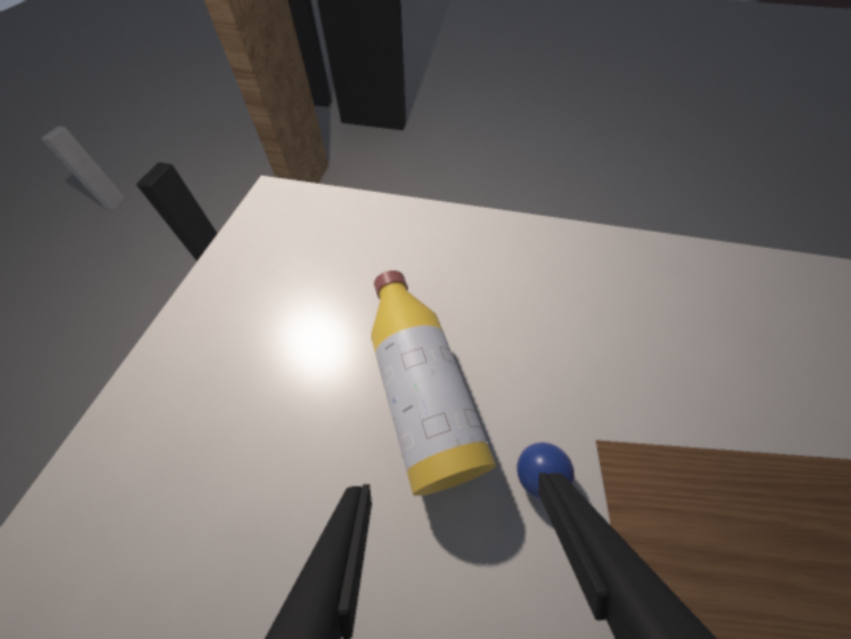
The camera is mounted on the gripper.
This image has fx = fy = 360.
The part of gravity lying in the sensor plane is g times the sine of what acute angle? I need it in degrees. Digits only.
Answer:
33
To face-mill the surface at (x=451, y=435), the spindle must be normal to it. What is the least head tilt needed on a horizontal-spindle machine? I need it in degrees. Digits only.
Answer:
83
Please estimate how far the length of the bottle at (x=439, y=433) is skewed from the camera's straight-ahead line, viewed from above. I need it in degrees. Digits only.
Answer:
17
